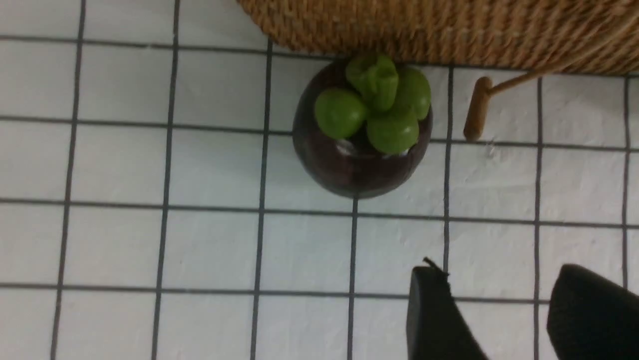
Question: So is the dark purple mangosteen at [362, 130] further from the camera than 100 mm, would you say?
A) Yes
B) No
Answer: A

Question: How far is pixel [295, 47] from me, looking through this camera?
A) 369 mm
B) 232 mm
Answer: B

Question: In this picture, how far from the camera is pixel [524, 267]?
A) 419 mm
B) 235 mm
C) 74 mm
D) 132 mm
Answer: B

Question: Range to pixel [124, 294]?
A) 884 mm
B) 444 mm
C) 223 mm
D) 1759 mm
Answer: C

